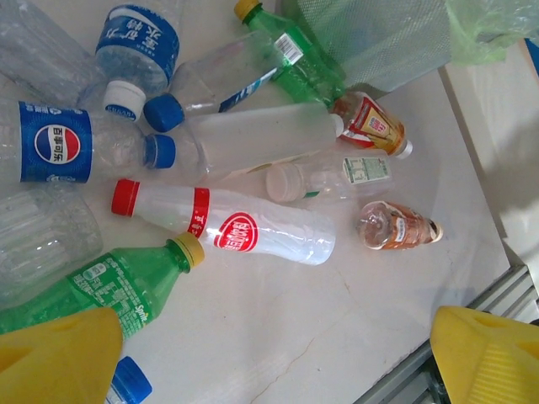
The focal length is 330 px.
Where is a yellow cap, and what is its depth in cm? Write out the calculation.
Pixel: (188, 243)
Edge pixels: (182, 234), (200, 263)
Span in the image = √((200 − 182)² + (263 − 234)²) = 34 px
Physical span ≈ 2.7 cm
Depth = focal length × physical span ÷ span in the image = 330 × 2.7 ÷ 34 = 26.2 cm
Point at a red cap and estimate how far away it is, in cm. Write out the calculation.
Pixel: (126, 191)
Edge pixels: (120, 215), (128, 180)
Span in the image = √((128 − 120)² + (215 − 180)²) = 36 px
Physical span ≈ 2.9 cm
Depth = focal length × physical span ÷ span in the image = 330 × 2.9 ÷ 36 = 26.6 cm
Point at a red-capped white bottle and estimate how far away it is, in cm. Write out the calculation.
Pixel: (231, 220)
Edge pixels: (114, 192), (333, 246)
Span in the image = √((333 − 114)² + (246 − 192)²) = 226 px
Physical span ≈ 20.1 cm
Depth = focal length × physical span ÷ span in the image = 330 × 20.1 ÷ 226 = 29.3 cm
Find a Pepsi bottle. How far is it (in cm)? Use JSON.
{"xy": [49, 143], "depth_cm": 21.8}
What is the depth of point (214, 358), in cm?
29.9
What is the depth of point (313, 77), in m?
0.390
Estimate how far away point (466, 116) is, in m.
0.718
